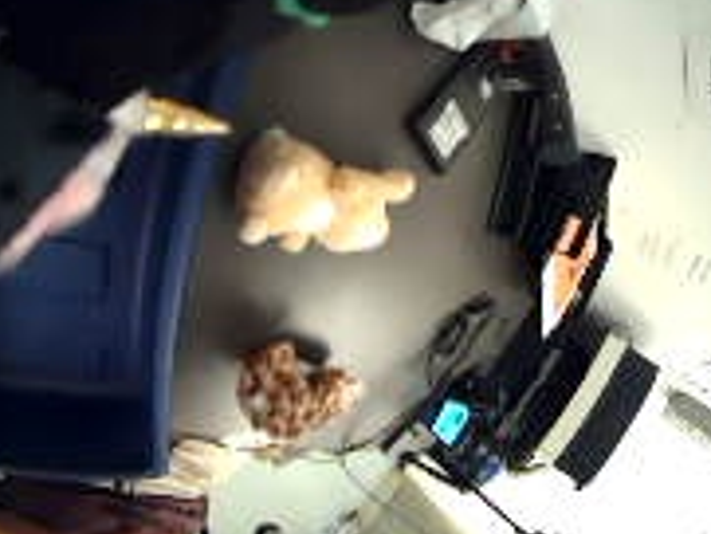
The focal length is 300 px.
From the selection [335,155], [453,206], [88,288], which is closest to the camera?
[88,288]

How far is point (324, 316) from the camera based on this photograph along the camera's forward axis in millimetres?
337

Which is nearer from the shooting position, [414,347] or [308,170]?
[308,170]

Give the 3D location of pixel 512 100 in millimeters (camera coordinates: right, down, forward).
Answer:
(254, -267, 404)

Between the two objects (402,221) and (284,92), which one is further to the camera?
(402,221)

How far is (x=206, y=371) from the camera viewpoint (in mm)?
277

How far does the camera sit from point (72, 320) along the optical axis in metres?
0.179

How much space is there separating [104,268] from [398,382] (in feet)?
1.385

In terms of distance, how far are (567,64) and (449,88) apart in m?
0.247

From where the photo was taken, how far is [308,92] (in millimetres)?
247

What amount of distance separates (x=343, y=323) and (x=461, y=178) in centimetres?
25.3

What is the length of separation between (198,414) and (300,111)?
336mm

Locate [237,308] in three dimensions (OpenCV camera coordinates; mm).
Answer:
(-116, 41, 277)

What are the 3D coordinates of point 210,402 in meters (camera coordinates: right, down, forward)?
(-0.161, 0.152, 0.289)

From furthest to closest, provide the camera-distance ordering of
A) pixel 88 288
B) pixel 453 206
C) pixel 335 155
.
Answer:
1. pixel 453 206
2. pixel 335 155
3. pixel 88 288

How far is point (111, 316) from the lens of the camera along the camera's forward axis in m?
0.196

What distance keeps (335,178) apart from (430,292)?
0.846ft

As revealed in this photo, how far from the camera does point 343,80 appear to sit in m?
0.261

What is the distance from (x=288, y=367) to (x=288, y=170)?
18.8 cm

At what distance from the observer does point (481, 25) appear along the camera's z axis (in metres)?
0.250

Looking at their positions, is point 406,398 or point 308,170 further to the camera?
point 406,398

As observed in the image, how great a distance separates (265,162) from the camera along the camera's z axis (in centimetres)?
20.2

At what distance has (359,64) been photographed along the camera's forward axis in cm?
26.4
